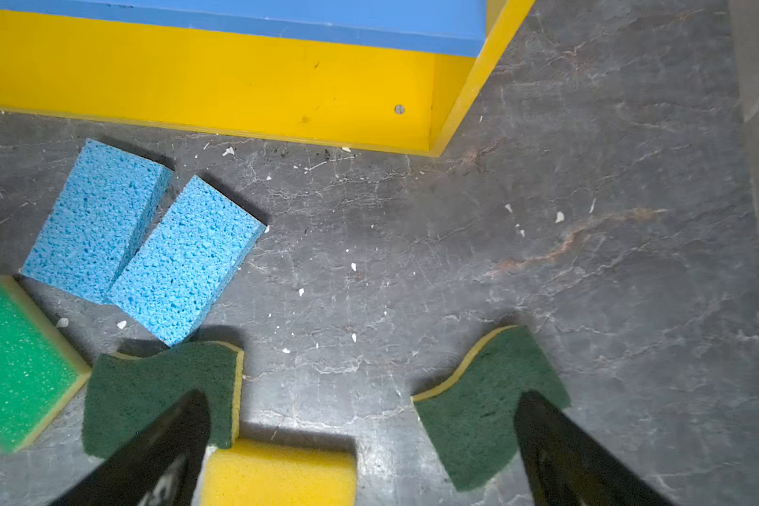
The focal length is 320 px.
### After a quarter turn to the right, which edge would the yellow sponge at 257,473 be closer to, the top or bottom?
top

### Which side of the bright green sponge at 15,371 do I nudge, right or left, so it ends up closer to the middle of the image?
left

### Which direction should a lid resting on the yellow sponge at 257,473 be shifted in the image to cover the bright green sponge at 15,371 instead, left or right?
left

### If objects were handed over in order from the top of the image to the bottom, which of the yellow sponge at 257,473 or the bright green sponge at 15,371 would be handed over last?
the yellow sponge

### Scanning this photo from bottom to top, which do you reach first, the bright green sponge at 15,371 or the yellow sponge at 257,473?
the yellow sponge

